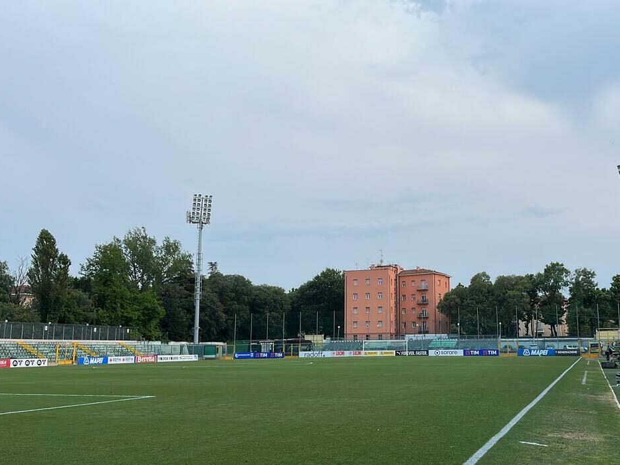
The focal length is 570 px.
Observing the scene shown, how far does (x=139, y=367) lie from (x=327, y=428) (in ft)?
128

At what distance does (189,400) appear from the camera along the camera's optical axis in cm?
1706

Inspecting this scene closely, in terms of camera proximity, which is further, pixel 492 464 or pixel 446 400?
pixel 446 400

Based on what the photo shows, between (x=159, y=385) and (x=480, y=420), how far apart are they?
1554 cm

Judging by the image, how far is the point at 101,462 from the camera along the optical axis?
785 cm

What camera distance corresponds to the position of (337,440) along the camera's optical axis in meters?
9.43

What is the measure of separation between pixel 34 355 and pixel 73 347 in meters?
5.48

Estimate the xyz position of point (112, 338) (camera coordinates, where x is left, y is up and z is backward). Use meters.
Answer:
(22.99, -12.35, -66.93)

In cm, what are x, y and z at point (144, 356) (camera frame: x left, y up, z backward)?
(1815, -1360, -6298)

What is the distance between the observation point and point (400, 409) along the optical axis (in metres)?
13.9

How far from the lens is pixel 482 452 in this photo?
27.1 feet

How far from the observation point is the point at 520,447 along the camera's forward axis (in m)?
8.68

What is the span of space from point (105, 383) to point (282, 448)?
18.7 m

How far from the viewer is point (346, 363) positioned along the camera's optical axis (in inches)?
1986

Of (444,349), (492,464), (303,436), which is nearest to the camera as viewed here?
(492,464)

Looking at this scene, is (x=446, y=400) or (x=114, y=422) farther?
(x=446, y=400)

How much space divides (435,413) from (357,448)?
4920 mm

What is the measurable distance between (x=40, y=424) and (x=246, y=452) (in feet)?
19.3

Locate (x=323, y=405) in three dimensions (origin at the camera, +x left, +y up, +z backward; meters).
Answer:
(-0.37, -4.57, -15.13)

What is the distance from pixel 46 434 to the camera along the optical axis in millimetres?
10607

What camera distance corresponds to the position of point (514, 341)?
248 ft

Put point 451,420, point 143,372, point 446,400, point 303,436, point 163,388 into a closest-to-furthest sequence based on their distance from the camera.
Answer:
1. point 303,436
2. point 451,420
3. point 446,400
4. point 163,388
5. point 143,372

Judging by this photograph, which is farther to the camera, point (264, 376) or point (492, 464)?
point (264, 376)
